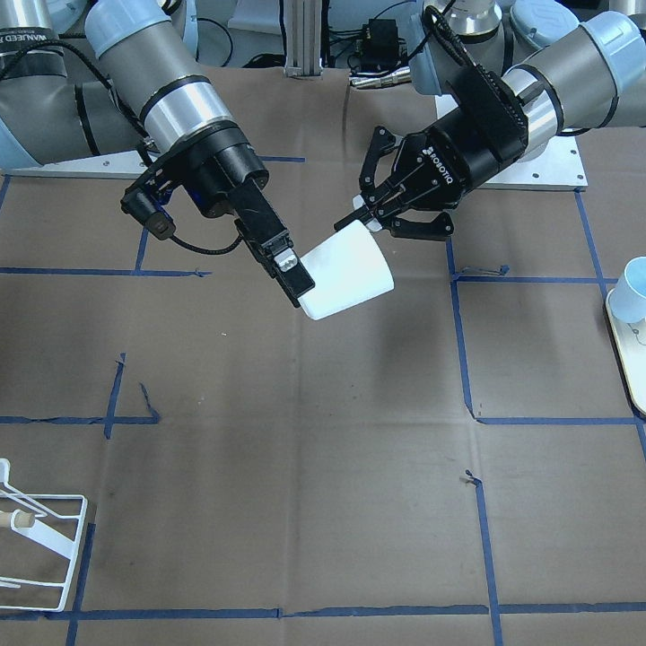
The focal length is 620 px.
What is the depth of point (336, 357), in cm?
90.3
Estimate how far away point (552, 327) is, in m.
0.95
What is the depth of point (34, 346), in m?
0.90
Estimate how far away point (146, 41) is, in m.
0.56
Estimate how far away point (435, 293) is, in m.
0.97
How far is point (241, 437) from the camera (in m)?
0.84
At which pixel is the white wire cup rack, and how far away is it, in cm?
(35, 566), 74.6 cm
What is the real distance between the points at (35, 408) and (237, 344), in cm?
28.2
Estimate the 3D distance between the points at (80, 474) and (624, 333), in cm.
79.5
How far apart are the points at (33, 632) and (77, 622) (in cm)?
4.9
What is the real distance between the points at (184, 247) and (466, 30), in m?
0.53
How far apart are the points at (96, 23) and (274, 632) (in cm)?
66.1
